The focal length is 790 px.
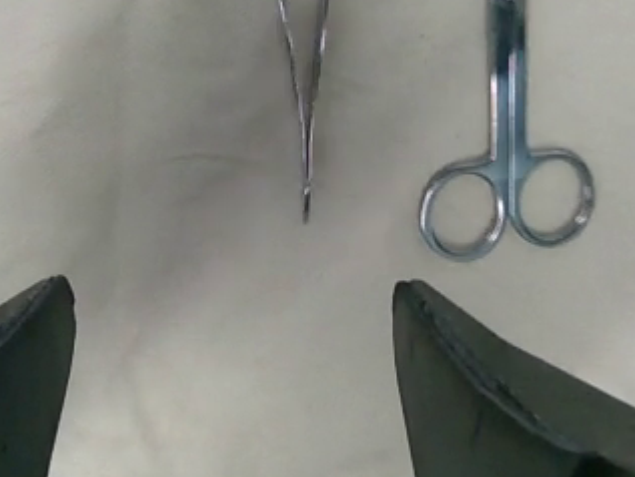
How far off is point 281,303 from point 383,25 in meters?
0.08

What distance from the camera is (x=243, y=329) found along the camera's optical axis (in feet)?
0.73

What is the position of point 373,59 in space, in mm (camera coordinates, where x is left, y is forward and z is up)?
(-14, 206, 47)

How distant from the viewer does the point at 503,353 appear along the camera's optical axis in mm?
106

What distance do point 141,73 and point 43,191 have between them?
1.56 inches

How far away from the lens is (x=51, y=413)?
0.436 ft

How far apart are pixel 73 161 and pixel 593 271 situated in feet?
0.51

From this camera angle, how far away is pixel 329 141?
21.0 centimetres

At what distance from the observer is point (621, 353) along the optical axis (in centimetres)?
24.9

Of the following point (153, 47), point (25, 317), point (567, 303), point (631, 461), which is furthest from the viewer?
point (567, 303)

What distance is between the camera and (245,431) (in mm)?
235

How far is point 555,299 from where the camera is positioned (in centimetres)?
24.2

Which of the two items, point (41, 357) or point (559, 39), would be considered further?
point (559, 39)

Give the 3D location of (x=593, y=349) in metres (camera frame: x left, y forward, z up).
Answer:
(-0.084, 0.248, -0.034)

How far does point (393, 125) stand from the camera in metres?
0.21

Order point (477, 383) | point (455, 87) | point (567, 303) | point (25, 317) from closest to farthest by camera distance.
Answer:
point (477, 383) < point (25, 317) < point (455, 87) < point (567, 303)

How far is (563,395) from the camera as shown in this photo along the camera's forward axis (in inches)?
3.62

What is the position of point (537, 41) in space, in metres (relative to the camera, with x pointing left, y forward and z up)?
(-0.059, 0.214, 0.053)

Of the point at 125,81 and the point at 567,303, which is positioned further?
the point at 567,303

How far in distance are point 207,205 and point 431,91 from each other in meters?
0.07

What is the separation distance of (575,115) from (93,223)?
13.6 centimetres

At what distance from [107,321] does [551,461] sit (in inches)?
6.36

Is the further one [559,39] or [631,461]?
[559,39]
